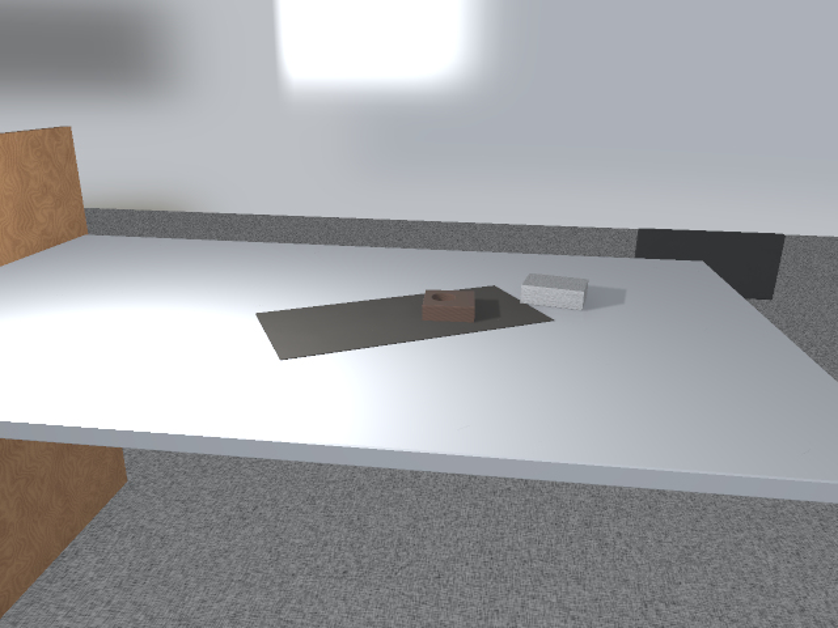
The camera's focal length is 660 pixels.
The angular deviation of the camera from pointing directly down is 70 degrees.
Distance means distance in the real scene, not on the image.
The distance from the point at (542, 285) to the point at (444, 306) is 0.213 meters.
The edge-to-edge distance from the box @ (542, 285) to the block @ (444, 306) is 0.091 meters.
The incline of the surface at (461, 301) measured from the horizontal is 2 degrees.
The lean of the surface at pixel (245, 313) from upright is 90 degrees.
